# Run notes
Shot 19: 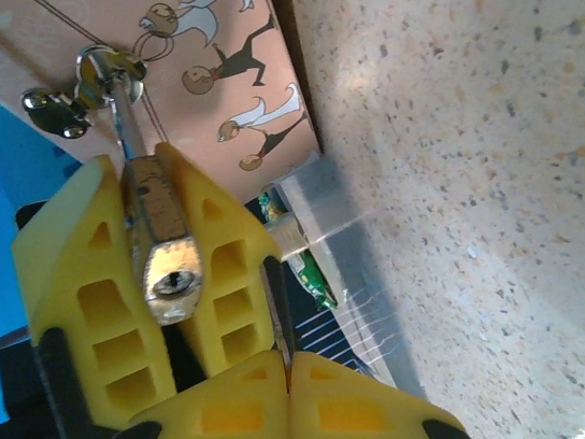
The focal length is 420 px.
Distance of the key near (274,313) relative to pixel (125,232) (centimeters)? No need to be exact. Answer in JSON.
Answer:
{"result_cm": 5}
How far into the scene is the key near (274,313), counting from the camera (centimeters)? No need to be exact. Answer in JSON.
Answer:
{"result_cm": 11}
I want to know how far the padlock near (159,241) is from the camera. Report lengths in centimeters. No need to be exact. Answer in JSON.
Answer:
{"result_cm": 8}
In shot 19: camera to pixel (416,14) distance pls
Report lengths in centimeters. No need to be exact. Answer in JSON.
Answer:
{"result_cm": 9}
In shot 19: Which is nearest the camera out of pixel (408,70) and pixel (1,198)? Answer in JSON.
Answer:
{"result": "pixel (408,70)"}
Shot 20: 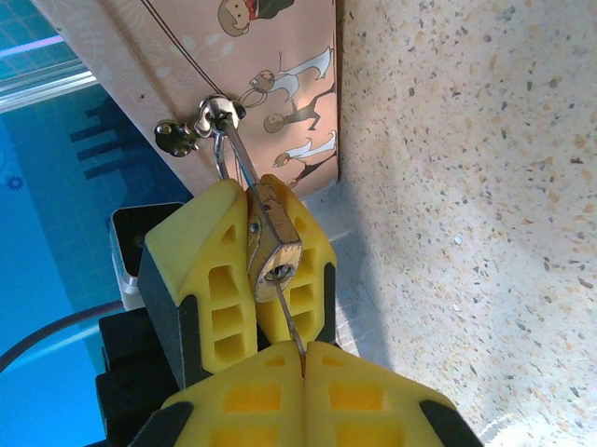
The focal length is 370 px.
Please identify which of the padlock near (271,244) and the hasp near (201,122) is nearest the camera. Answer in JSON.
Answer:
{"result": "padlock"}
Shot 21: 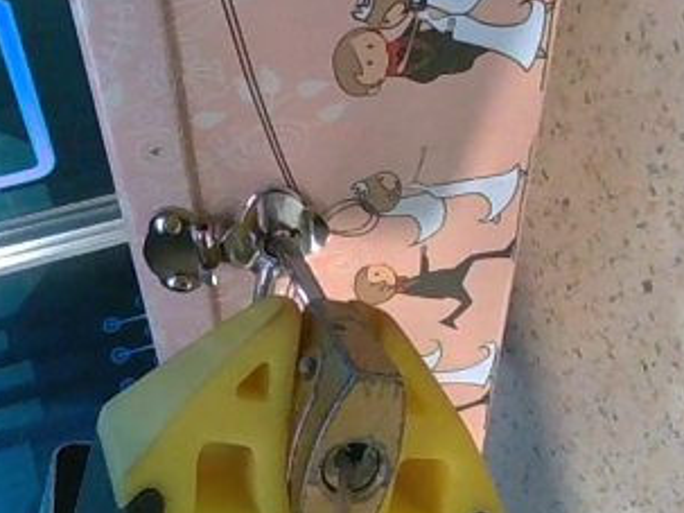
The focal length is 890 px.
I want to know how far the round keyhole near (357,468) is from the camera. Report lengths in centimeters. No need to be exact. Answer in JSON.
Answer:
{"result_cm": 12}
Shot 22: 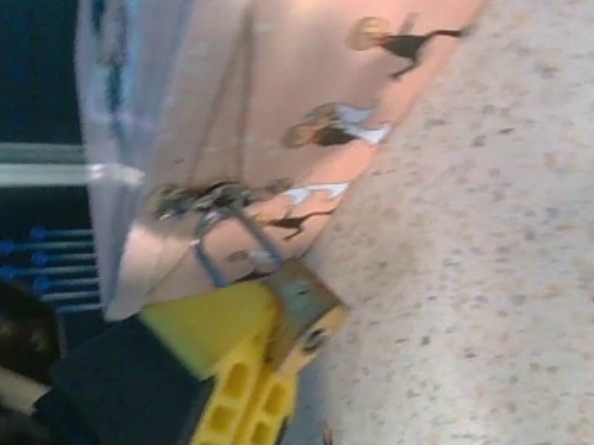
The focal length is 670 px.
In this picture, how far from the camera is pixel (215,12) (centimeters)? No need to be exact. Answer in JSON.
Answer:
{"result_cm": 17}
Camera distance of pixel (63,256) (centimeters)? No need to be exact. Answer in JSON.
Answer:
{"result_cm": 88}
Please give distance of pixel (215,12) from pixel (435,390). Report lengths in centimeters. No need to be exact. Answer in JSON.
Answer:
{"result_cm": 14}
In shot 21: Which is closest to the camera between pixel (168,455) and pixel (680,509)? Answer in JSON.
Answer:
{"result": "pixel (168,455)"}
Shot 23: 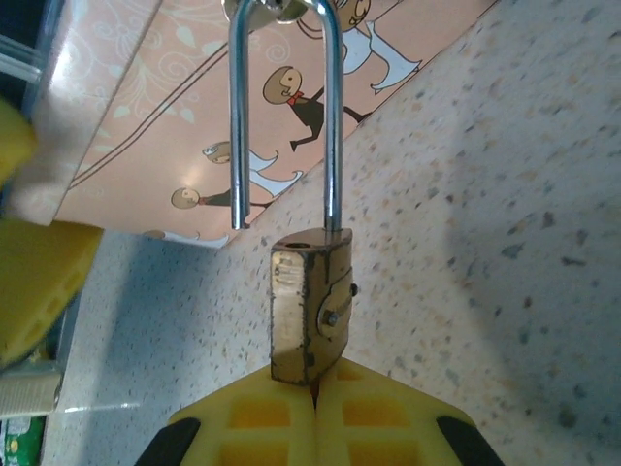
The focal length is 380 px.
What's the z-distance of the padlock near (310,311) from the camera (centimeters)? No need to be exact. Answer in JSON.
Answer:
{"result_cm": 7}
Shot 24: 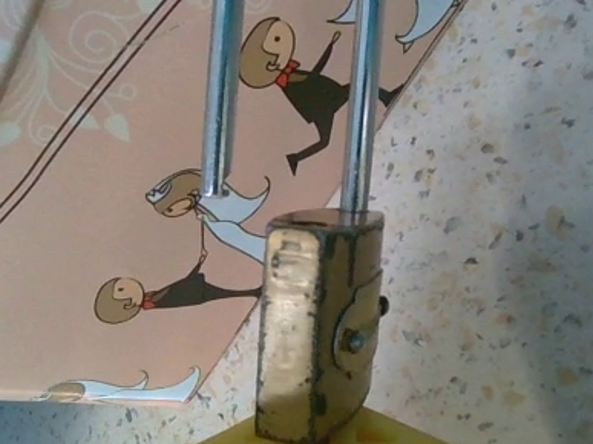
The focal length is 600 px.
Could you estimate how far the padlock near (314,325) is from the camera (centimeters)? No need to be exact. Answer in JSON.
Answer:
{"result_cm": 7}
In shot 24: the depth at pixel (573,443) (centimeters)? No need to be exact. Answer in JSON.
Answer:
{"result_cm": 8}
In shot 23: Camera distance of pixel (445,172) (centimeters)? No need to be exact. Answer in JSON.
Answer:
{"result_cm": 10}
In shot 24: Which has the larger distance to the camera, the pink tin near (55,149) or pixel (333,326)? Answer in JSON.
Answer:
{"result": "pink tin near (55,149)"}
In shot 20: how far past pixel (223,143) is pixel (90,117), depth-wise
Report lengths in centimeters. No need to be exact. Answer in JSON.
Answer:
{"result_cm": 59}
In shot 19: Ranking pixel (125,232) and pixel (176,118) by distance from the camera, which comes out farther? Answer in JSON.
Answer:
{"result": "pixel (176,118)"}
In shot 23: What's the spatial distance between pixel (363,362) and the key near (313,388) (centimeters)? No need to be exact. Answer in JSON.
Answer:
{"result_cm": 4}
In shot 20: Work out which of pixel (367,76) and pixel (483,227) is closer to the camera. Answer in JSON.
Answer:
{"result": "pixel (483,227)"}
